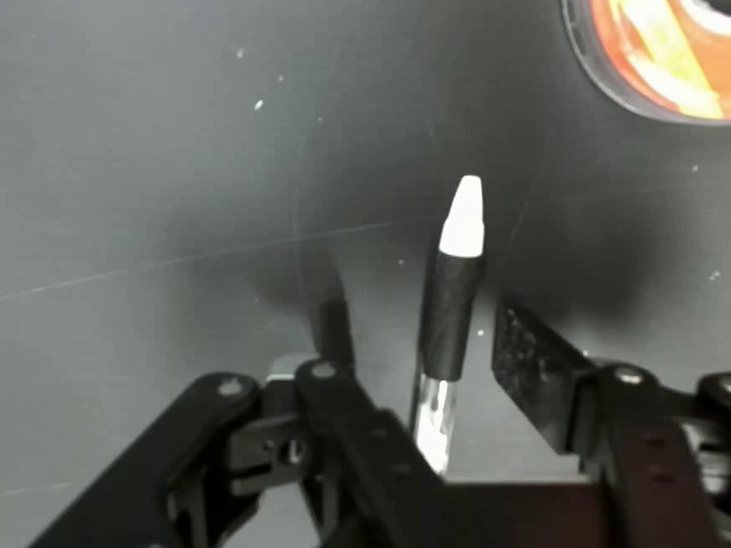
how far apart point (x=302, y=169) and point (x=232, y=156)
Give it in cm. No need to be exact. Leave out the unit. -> 2
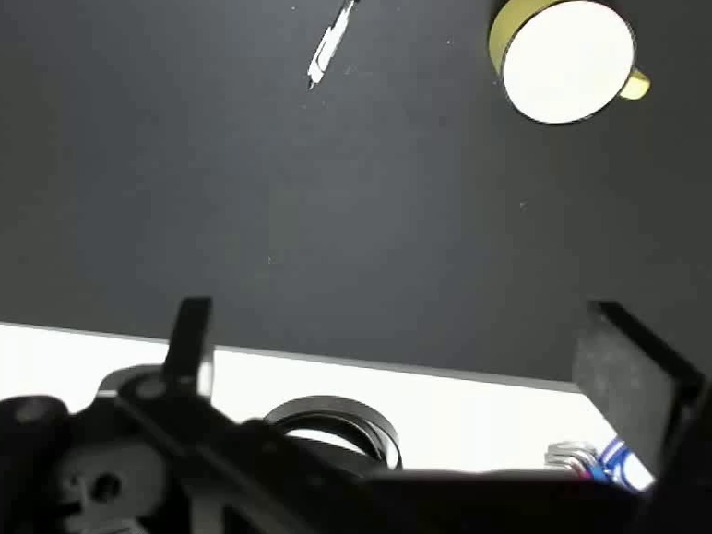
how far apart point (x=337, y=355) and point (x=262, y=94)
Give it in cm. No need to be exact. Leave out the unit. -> 32
